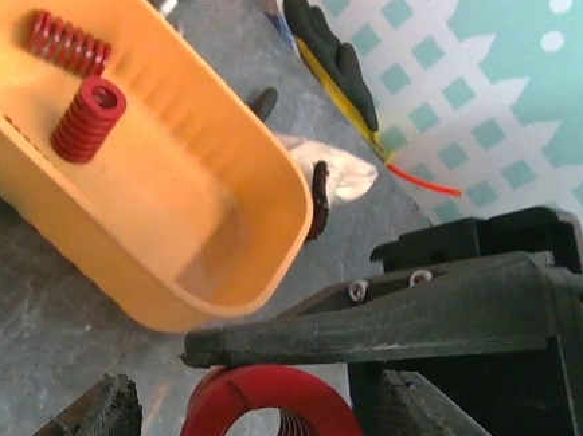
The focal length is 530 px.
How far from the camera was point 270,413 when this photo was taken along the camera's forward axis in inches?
13.39

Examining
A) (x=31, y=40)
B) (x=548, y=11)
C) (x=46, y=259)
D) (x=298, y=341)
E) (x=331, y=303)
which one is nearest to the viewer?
(x=298, y=341)

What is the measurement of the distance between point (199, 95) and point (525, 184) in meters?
0.418

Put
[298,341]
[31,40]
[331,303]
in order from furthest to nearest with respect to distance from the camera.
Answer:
[31,40], [331,303], [298,341]

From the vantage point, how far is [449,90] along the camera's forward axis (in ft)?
2.022

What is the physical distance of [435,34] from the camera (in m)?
0.598

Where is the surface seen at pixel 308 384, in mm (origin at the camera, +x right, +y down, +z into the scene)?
(3, 27, 84)

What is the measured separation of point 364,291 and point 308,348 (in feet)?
0.152

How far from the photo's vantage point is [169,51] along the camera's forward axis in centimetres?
36.5

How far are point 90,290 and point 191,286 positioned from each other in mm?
69

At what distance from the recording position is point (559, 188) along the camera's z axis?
602mm

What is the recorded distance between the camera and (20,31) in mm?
339

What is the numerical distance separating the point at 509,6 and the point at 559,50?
0.068 meters

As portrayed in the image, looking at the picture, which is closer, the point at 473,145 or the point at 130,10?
the point at 130,10

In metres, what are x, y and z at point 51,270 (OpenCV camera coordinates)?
(-0.137, 0.030, 0.291)

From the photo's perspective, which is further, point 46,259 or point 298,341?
point 46,259

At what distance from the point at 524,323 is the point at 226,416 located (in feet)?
0.228

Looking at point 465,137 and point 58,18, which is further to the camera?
point 465,137

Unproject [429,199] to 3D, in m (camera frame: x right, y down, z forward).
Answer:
(0.175, -0.023, 0.682)

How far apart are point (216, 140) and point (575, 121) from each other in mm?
400

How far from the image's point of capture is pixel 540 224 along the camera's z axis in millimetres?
143

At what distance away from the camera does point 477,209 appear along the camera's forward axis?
0.660 metres

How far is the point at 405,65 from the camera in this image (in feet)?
2.058
